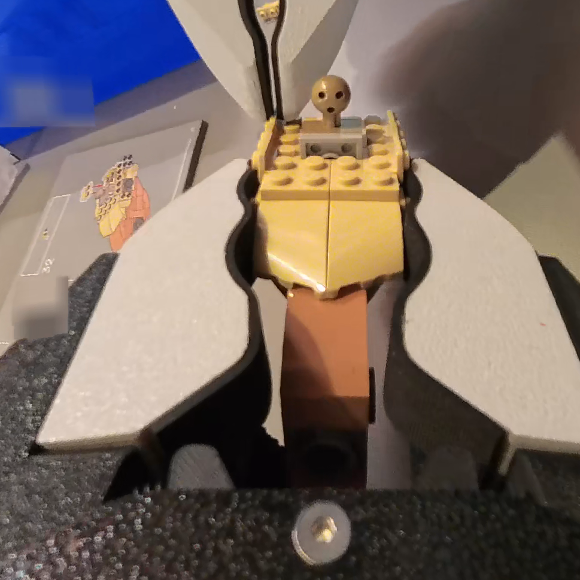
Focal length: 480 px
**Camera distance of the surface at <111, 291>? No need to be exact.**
Approximately 9 centimetres.

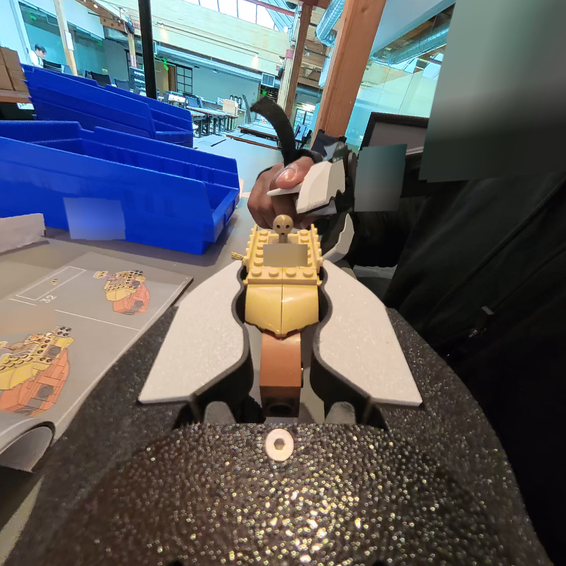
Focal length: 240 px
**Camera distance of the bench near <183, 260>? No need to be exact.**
Approximately 32 centimetres.

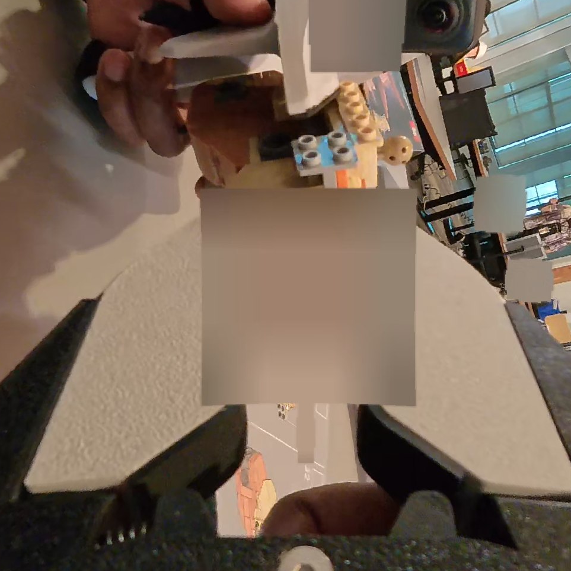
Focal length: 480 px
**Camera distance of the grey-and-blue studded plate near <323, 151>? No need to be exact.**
Approximately 12 centimetres.

